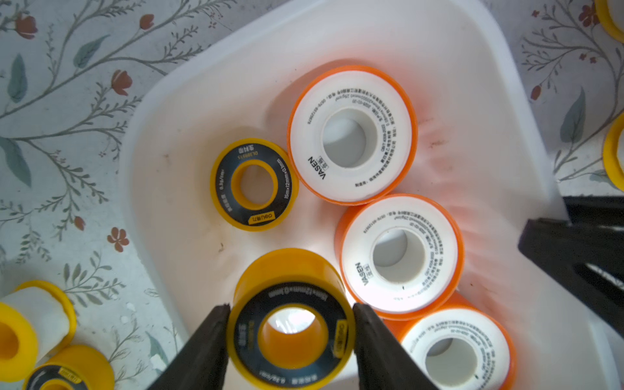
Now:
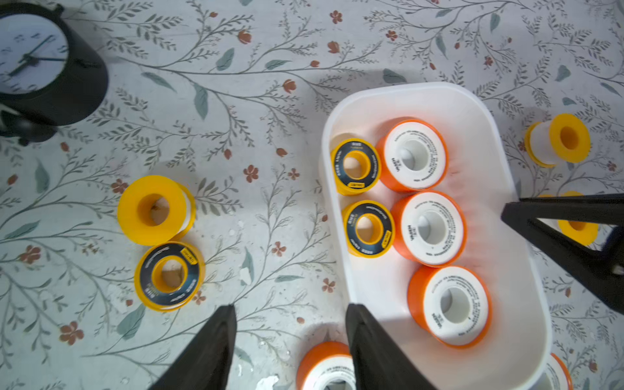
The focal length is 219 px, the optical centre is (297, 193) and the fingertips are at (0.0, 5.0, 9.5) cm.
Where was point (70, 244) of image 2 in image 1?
out of view
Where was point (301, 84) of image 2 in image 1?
[137, 72]
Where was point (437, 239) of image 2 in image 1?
[413, 268]
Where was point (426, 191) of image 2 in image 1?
[381, 198]
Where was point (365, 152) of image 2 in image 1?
[264, 158]
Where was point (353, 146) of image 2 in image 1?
[241, 154]
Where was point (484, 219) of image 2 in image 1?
[494, 228]
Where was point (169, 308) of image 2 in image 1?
out of view
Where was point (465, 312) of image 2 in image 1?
[469, 368]
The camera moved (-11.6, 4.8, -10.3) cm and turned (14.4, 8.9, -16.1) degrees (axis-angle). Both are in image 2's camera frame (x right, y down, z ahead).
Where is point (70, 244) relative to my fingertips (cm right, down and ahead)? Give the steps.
Match in image 1: out of view, so can't triangulate
Estimated depth ≈ 20.5 cm
Right of the camera ≈ -21.2 cm
Down from the camera ≈ 4.5 cm
Offset = (right, down, depth) − fingertips = (-21.2, 4.5, 20.5) − (0.0, 5.0, 9.5) = (-21.2, -0.5, 11.0) cm
Between the fingers? no
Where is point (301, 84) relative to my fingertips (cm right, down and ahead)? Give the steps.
Match in image 1: (137, 72)
Lens distortion: small
Corrected for the turn = (137, 72) rotated by (-14.4, -8.9, 16.1) degrees = (138, 85)
Parallax in x = 138 − 301 = -163 px
Pixels from centre = 138 − 297 = -159 px
Depth = (focal length × move right − pixels from centre × move ahead) / parallax = (219 × (-11.6) − (-159) × (-10.3)) / (-163) = (-2540.4 − 1637.7) / (-163) = -4178.1 / (-163) = 25.6 cm
Right of the camera ≈ 0.5 cm
Down from the camera ≈ -11.9 cm
Offset = (right, down, depth) − fingertips = (0.5, -11.9, 25.6) − (0.0, 5.0, 9.5) = (0.5, -16.9, 16.1) cm
Between the fingers? no
